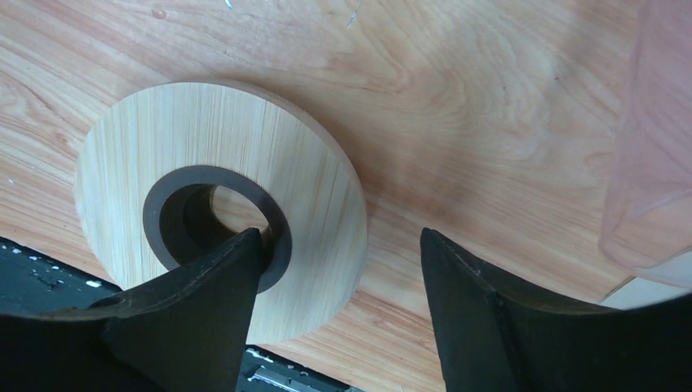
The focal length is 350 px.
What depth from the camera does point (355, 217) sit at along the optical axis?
0.426 ft

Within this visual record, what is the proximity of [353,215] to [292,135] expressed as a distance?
0.119 ft

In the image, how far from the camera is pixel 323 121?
142 millimetres

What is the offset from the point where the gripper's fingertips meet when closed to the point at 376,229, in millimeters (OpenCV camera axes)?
(22, -2, 12)

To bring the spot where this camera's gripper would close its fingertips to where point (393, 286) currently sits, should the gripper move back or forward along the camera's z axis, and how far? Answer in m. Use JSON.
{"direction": "forward", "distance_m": 0.025}

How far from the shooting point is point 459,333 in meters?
0.108

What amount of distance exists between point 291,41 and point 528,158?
10.4 cm

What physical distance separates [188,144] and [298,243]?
0.054 m

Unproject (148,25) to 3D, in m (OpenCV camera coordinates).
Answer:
(-0.074, -0.064, 0.132)

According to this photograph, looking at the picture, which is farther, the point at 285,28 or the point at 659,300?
the point at 659,300

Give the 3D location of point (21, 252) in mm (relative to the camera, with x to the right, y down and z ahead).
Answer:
(-173, 32, 187)

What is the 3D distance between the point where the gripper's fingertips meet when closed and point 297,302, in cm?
3.1

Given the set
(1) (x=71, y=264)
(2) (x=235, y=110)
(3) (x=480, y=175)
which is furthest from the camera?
(1) (x=71, y=264)

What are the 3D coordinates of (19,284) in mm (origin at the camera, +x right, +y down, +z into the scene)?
(-182, 51, 196)

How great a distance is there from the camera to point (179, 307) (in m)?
0.081

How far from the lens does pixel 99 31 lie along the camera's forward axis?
135mm

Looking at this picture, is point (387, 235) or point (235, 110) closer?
point (235, 110)

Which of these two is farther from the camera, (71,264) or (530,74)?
(71,264)

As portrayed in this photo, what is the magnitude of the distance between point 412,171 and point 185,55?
102 mm

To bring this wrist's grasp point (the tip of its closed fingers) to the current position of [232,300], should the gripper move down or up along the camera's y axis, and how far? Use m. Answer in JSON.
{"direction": "down", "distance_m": 0.018}

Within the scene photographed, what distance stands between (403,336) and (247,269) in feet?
0.329

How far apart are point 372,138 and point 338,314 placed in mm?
98

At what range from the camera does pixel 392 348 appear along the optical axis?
0.193 meters

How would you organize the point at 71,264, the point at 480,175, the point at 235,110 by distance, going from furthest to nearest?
the point at 71,264 → the point at 480,175 → the point at 235,110

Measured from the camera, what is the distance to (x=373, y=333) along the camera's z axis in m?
0.190

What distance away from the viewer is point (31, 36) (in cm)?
13.8

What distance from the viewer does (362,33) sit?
0.415ft
